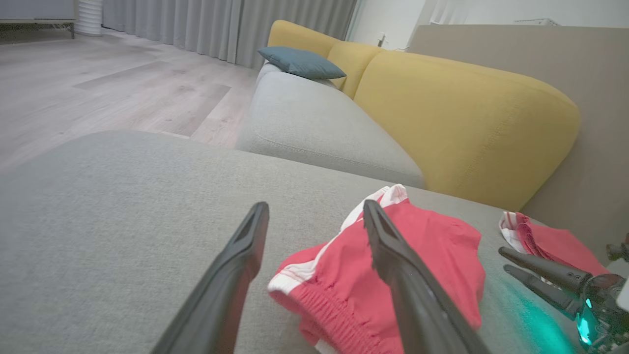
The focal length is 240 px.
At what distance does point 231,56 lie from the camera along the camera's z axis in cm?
323.4

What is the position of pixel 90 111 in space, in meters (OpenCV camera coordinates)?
(-1.057, -0.361, 1.089)

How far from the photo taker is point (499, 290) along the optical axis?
29.0 centimetres

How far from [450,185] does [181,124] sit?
1.273 m

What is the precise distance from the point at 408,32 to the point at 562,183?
1.517 metres

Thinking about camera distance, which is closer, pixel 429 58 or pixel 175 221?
pixel 175 221

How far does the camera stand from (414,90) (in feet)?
3.154

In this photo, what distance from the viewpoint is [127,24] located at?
2.884 metres

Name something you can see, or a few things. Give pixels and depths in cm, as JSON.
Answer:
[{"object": "blue pillow", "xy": [299, 62], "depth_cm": 154.9}, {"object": "garment", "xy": [432, 256], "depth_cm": 27.9}]

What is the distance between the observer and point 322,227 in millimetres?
290

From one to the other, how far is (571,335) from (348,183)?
0.346 meters

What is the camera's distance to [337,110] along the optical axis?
0.957 m

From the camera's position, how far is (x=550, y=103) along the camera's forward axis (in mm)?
578

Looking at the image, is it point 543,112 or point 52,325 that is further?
point 543,112

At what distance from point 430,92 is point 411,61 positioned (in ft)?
0.983

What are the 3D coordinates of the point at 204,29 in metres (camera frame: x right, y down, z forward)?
(-1.420, -2.045, 3.029)

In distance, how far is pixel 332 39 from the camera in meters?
2.544

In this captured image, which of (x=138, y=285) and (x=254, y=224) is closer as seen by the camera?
(x=254, y=224)
